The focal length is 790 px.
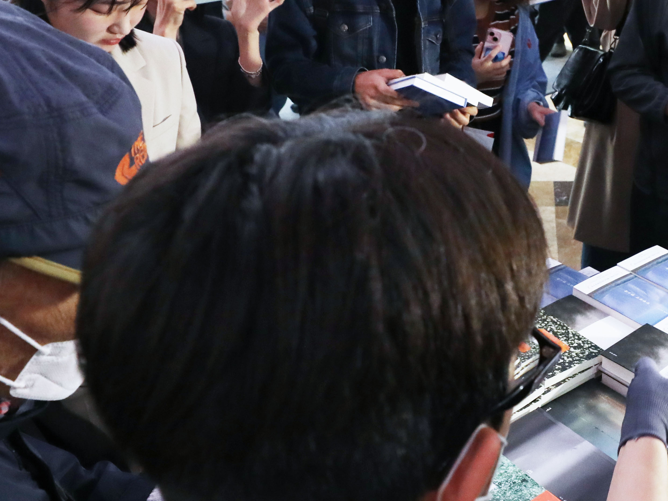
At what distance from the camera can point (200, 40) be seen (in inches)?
107

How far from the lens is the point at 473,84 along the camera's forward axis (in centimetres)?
293

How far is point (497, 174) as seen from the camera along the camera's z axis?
623mm

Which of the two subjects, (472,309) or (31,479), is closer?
(472,309)

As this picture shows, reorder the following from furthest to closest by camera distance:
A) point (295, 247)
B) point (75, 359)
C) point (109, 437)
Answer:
point (75, 359) → point (109, 437) → point (295, 247)

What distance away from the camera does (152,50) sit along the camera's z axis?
2.22m

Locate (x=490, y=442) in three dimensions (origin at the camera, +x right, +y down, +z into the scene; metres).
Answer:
(0.12, 0.15, 0.61)

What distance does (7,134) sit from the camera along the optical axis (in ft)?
2.70

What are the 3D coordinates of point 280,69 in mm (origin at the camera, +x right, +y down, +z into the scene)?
(-139, -561, 2619)

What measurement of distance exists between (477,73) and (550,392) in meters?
1.73

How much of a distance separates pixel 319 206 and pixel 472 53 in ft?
8.11

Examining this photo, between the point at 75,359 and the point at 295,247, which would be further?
the point at 75,359

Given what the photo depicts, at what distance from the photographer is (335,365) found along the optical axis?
53 centimetres

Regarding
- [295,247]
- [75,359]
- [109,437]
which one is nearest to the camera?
[295,247]

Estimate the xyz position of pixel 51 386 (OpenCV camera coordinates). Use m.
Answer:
(-0.28, 0.15, 0.94)

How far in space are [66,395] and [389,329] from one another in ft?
1.73

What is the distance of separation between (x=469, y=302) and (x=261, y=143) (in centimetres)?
19

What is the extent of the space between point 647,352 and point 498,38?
5.76 feet

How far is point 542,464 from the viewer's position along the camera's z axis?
139 centimetres

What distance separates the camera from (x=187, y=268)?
0.55 metres

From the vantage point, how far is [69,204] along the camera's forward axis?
0.86m

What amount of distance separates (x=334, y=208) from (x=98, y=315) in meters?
0.18
